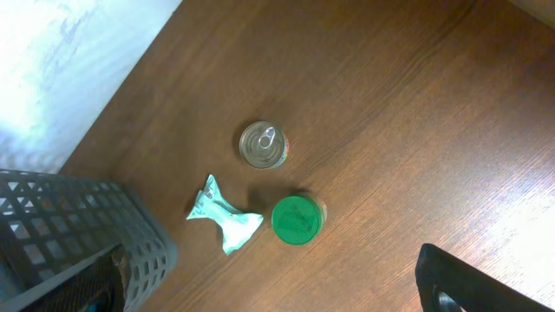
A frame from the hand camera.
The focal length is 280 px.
<question>How far is the spot at (205, 31) beyond the spot at (493, 50) as seen from the camera (inches)? A rough figure will do. Don't use digits.</question>
<answer>Five inches</answer>
<question>Kindly provide the distance between the spot at (220, 128) and the spot at (493, 50). Answer in inches. A rough figure will do. Don't use digits.</question>
<answer>Seventeen inches</answer>
<question>Check whether the distance from the camera to the spot at (467, 14) exceeds 7 inches. (Y/N)</question>
<answer>Y</answer>
<question>What's the camera depth reading for the spot at (98, 268) (inches)? A rough figure will do. Don't use digits.</question>
<answer>Three inches</answer>
<question>How far do you reckon the spot at (205, 31) is from the spot at (141, 53) (inches)? A rough figure will do. Don't use digits.</question>
<answer>Six inches</answer>
<question>camera to the spot at (54, 223) distance pls
Answer in inches. A rough figure will do. Don't use digits.</question>
<answer>Fourteen inches</answer>
<question>From the camera, how far is the spot at (220, 128) (inches)? A rough figure will do. Don't use digits.</question>
<answer>Twenty inches</answer>
<question>From the spot at (54, 223), how far is the spot at (98, 268) (inches)? A rough figure will do. Don't use digits.</question>
<answer>Fourteen inches</answer>
